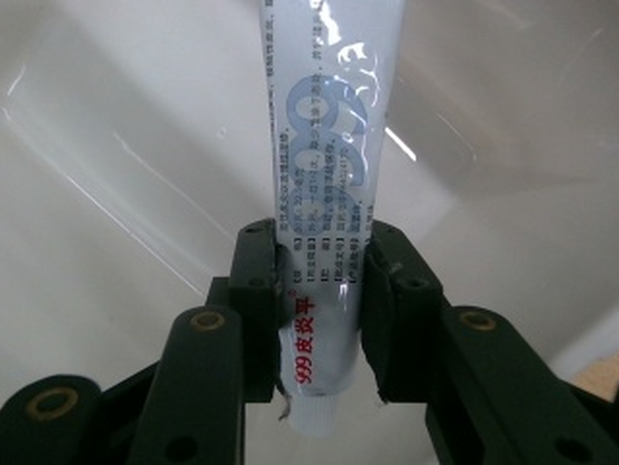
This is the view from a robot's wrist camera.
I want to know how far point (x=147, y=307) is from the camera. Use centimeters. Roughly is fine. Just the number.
23
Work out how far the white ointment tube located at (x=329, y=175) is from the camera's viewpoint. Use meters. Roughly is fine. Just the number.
0.09
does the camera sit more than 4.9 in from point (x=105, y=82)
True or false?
true
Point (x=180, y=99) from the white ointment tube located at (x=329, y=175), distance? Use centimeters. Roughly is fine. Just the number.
15
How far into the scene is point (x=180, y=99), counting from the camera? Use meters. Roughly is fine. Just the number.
0.21
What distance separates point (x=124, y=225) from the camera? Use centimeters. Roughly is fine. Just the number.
23
